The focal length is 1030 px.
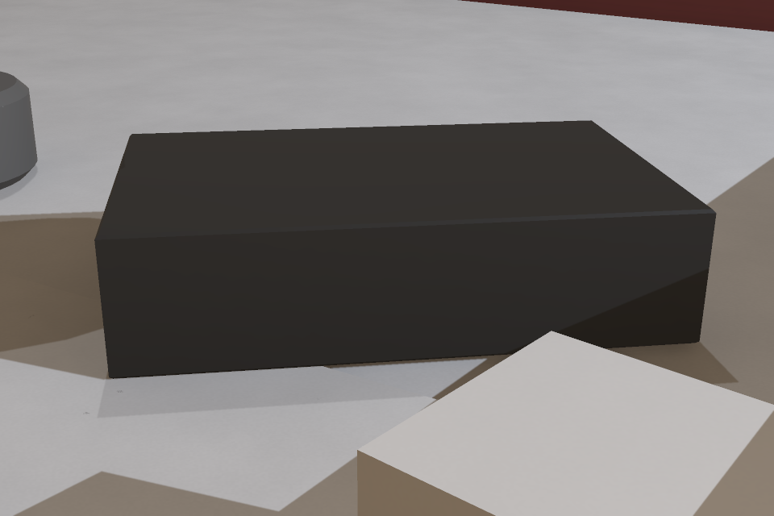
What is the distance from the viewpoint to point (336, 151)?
0.954ft

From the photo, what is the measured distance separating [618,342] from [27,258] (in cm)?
17.9

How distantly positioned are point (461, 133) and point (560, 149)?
32mm

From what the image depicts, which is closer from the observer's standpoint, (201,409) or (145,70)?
(201,409)

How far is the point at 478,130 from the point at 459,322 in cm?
8.8

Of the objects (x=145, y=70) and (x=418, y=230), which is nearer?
(x=418, y=230)

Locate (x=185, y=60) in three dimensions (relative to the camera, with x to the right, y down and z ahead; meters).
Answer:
(-0.120, -0.118, 0.611)

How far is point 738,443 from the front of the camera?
0.130 m

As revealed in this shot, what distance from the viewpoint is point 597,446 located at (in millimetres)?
129

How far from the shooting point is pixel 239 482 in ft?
0.656

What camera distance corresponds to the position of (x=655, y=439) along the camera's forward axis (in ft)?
0.428

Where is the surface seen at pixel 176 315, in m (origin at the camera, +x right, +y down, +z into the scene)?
(-0.048, 0.013, 0.235)

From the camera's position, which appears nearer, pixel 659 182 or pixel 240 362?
pixel 240 362

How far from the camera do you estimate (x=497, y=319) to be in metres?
0.247

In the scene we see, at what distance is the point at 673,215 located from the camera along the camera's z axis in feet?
0.799

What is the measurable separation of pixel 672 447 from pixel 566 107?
1.287ft

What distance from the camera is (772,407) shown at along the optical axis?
138 mm
